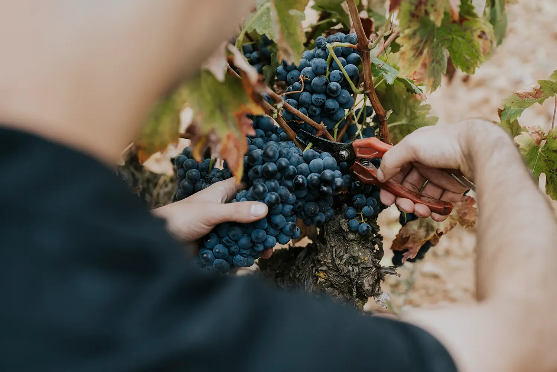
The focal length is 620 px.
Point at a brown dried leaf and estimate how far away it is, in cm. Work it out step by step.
Position in the image: (433, 228)
Opposite edges: (392, 249), (474, 207)
Size in pixels = sqrt((474 - 392)^2 + (249 - 207)^2) = 92 px
Physical size: about 11.8 cm
Distance from the camera = focal length * physical size / size in pixels = 620 * 11.8 / 92 = 79.5 cm
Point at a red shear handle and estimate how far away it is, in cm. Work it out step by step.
Position in the image: (400, 189)
Opposite edges: (351, 167), (450, 212)
Size in pixels = sqrt((450 - 351)^2 + (212 - 167)^2) = 109 px
Physical size: about 12.1 cm
Distance from the camera = focal length * physical size / size in pixels = 620 * 12.1 / 109 = 68.8 cm
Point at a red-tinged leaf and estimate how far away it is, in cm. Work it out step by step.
Position in the image: (221, 118)
Opposite edges: (209, 72), (238, 179)
Size in pixels = sqrt((238 - 209)^2 + (179 - 72)^2) = 111 px
Physical size: about 10.1 cm
Distance from the camera = focal length * physical size / size in pixels = 620 * 10.1 / 111 = 56.4 cm
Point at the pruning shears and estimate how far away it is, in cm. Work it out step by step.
Position in the image: (369, 171)
Opposite edges: (300, 131), (474, 189)
Size in pixels = sqrt((474 - 300)^2 + (189 - 131)^2) = 183 px
Physical size: about 20.1 cm
Distance from the camera = focal length * physical size / size in pixels = 620 * 20.1 / 183 = 68.1 cm
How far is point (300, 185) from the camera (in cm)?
64.7
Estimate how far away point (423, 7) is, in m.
0.603
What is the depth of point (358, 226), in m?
0.721
